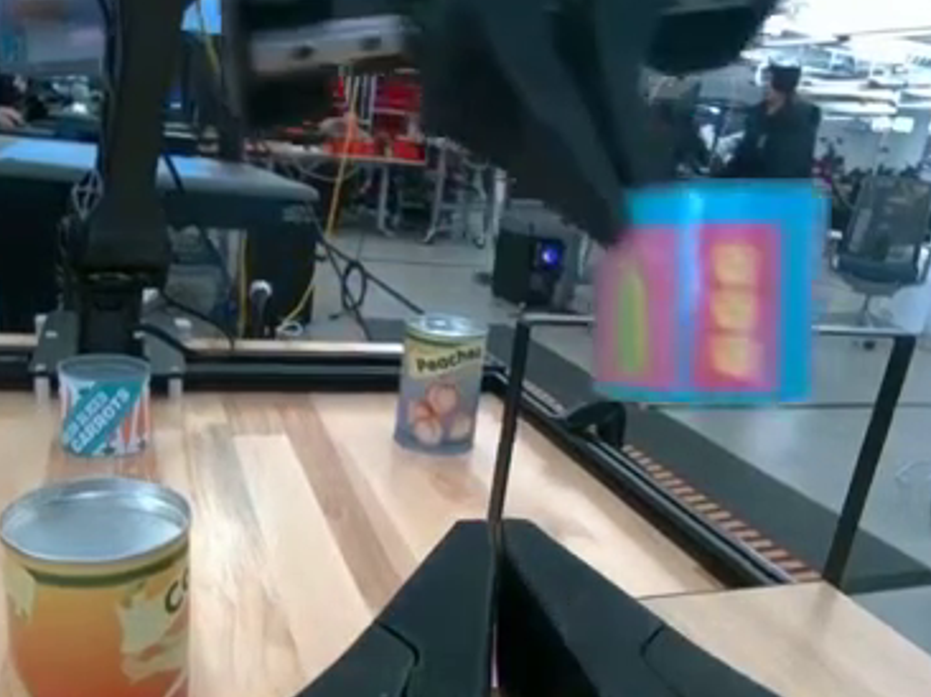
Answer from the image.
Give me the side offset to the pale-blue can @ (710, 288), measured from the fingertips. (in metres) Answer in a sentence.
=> Lining my fingers up with the pale-blue can @ (710, 288) takes a sideways move of 0.07 m to the right.
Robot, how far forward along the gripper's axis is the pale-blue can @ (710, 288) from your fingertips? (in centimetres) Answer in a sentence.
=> The approach-axis offset between the TCP and the pale-blue can @ (710, 288) is 11 cm.
